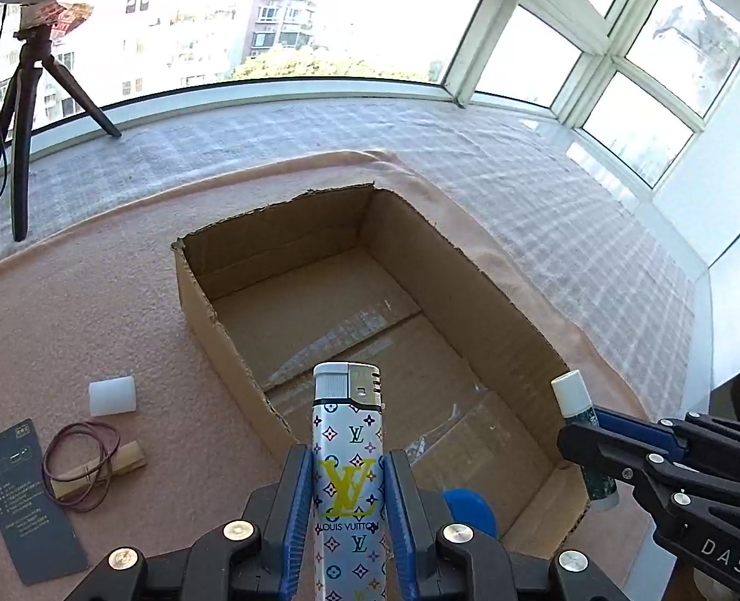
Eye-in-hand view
> Which sits further from the lens, the spot at (151, 467) or the silver patterned lighter located at (349, 493)?
spot at (151, 467)
> Which has the larger distance to the camera, the white cap located at (112, 396) or the balm located at (574, 396)?
white cap
> Could you tell me how far apart the dark card located at (30, 499) and the clothespin located at (90, 467) really are (millimeters)?
49
> How far is the blue disc located at (467, 508) from where the picture was taken (millimeters)?
191
> Camera distance of the clothespin located at (90, 467) (millimeters)?
151
> For this image, determine the depth of the dark card located at (30, 499). (in millimeters)
129
